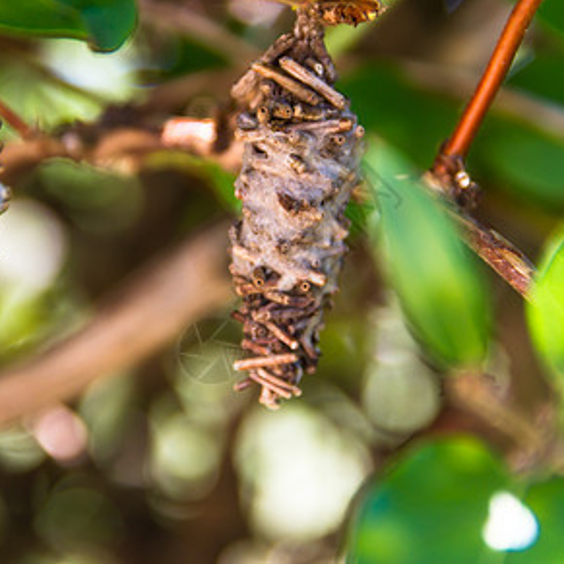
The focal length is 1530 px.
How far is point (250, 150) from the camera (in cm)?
19.2
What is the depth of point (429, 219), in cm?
16.1
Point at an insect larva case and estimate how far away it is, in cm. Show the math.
Pixel: (289, 206)
Opposite edges: (274, 404), (305, 16)
Apparent span = sqrt((305 - 274)^2 + (404 - 16)^2) = 389 px
Actual span: about 4.8 cm
Depth = focal length * actual span / apparent span = 1530 * 4.8 / 389 = 18.9 cm
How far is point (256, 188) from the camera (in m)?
0.191
